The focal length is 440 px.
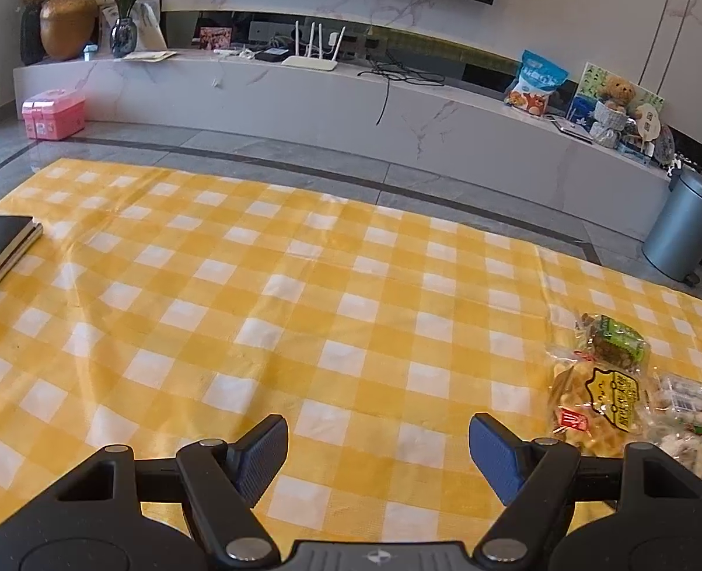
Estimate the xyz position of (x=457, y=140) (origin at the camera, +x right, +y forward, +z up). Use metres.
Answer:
(0.370, 1.461, 0.517)

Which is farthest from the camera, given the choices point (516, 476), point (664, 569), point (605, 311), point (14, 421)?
point (605, 311)

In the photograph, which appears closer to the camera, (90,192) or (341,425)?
(341,425)

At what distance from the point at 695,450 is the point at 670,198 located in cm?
146.5

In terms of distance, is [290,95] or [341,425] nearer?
[341,425]

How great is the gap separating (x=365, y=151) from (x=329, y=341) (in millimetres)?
1353

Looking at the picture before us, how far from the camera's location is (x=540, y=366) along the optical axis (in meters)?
0.318

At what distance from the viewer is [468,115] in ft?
4.587

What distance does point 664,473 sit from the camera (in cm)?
6.9

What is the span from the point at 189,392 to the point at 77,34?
2118mm

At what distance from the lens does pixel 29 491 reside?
0.595 feet

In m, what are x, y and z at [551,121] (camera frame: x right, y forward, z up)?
(0.752, 1.470, 0.646)

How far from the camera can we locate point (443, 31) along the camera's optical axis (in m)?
1.451

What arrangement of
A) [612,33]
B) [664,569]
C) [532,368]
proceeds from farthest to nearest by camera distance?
1. [612,33]
2. [532,368]
3. [664,569]

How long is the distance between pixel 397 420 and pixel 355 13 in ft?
5.473

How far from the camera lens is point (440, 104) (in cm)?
139.8

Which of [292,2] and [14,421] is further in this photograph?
[292,2]

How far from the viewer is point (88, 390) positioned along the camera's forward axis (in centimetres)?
24.4

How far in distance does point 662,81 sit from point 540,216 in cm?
85.3

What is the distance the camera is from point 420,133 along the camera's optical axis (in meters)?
1.474

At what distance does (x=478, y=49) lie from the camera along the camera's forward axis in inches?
57.79

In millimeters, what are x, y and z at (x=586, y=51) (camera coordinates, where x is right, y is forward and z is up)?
(889, 1347, 938)

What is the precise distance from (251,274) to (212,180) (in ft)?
0.596
